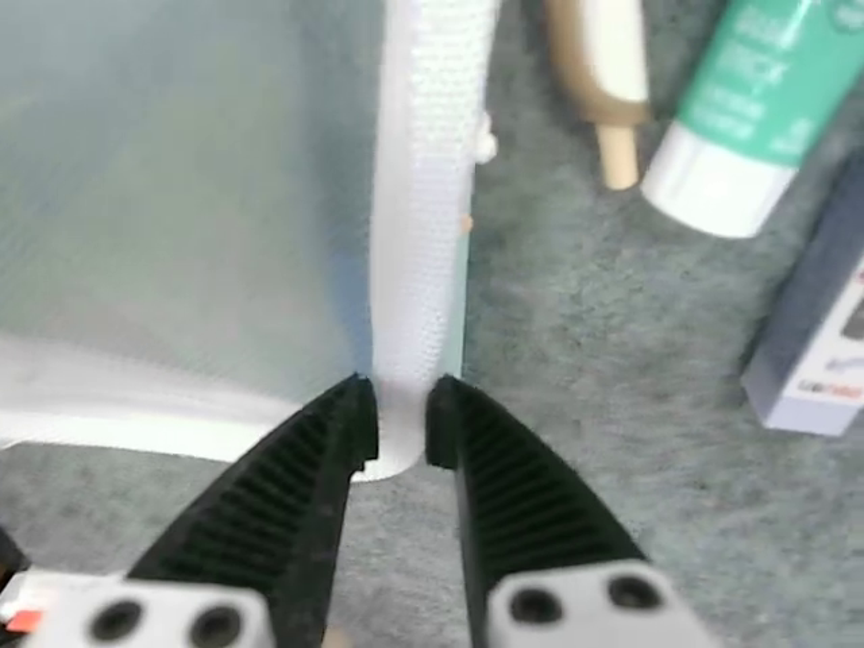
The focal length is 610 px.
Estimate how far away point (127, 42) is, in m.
0.105
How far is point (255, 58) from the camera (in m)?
0.104
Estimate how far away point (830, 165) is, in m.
0.101
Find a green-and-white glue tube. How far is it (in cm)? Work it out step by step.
Position in the image: (756, 95)
Endpoints: (696, 74), (817, 134)
Size in the image = √((817 − 696)² + (134 − 74)²) = 135 px
Real size ≈ 2.0 cm
Distance = focal length × real size ÷ size in the image = 610 × 2.0 ÷ 135 = 9.0 cm
